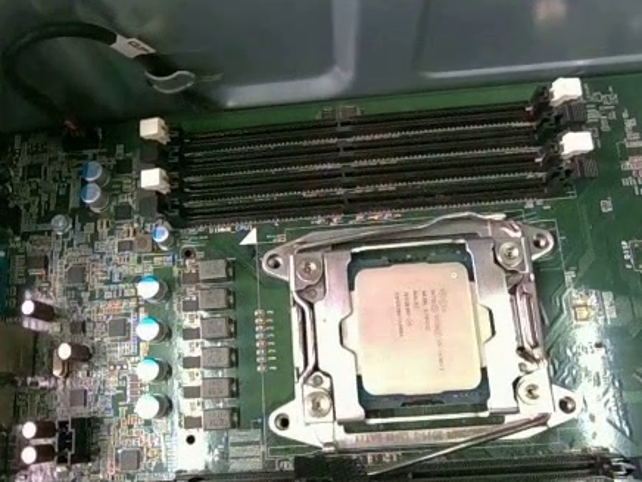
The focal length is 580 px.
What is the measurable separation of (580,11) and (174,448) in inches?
7.76

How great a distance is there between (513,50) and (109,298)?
17.0cm

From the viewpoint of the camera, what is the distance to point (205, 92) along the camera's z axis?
22.3cm

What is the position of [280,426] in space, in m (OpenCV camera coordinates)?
(-0.014, 0.063, 0.196)

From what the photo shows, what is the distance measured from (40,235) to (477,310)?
0.164m

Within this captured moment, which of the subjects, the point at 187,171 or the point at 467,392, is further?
the point at 187,171

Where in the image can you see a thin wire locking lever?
(470,442)

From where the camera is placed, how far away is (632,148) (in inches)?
8.54

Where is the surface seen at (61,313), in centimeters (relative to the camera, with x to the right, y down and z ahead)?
(-9.6, 2.7, 21.0)

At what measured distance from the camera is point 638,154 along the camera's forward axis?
0.708 feet

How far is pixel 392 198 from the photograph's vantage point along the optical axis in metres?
0.213

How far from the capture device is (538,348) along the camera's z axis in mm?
194

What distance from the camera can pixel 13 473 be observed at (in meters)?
0.195

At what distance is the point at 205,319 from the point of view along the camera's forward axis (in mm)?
200

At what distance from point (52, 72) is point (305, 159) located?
0.304 ft

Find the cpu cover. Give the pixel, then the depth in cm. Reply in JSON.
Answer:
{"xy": [321, 344], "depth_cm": 19.7}

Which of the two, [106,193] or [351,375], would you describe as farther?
[106,193]

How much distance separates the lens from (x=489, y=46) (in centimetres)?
20.5
